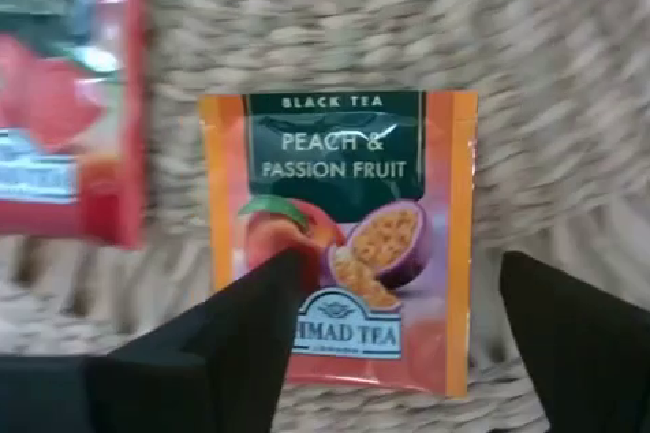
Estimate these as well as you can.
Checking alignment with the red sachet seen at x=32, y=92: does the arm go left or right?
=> left
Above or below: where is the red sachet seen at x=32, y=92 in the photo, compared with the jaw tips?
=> above
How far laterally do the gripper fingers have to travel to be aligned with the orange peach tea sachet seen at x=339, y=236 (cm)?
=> left 1.5 cm
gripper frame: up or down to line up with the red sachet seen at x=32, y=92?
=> up
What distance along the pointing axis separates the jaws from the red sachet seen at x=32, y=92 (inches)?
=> 0.6 in
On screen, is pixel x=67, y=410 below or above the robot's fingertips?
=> below
